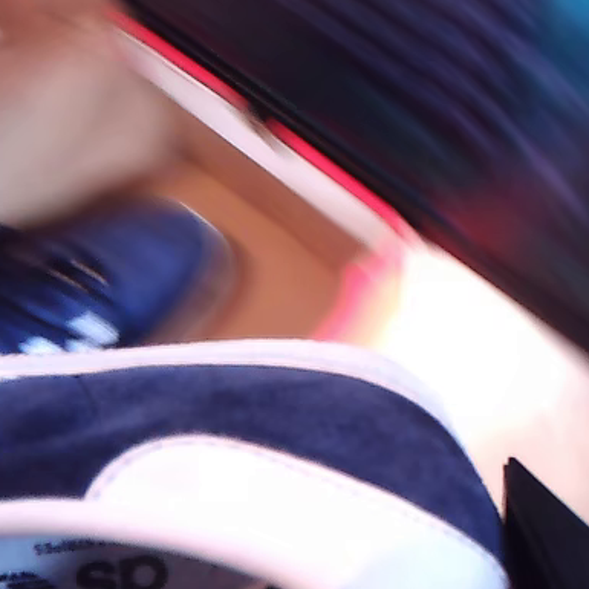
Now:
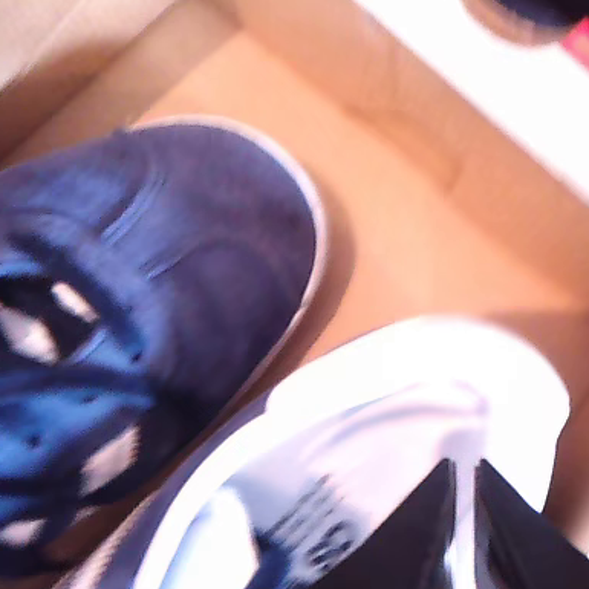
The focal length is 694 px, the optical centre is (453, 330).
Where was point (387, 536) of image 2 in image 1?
on the gripper
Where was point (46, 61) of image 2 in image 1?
[108, 192]
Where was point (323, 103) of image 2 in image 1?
[249, 213]
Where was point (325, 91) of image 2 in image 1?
[249, 206]
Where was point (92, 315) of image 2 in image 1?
[104, 286]
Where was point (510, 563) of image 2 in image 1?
on the gripper
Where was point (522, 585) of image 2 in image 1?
on the gripper
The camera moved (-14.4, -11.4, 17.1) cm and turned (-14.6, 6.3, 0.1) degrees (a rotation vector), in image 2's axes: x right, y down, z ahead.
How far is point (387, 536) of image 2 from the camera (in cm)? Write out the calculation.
Same point in image 1: it moves with the camera, so can't triangulate
Estimated depth ~ 9.8 cm
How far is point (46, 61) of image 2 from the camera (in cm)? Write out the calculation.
Same point in image 1: (108, 192)
Lens distortion: small
Without the rotation = (108, 192) rotated by (14.6, -6.3, -0.1) degrees = (-33, -23)
Parallax in y = -23 - 61 = -84 px
Pixels from centre = -23 - 330 = -353 px
Depth = (focal length * move down - pixels from centre * move ahead) / parallax = (694 * (-11.4) - (-353) * 17.1) / (-84) = (-7911.6 - (-6036.3)) / (-84) = -1875.3 / (-84) = 22.3 cm
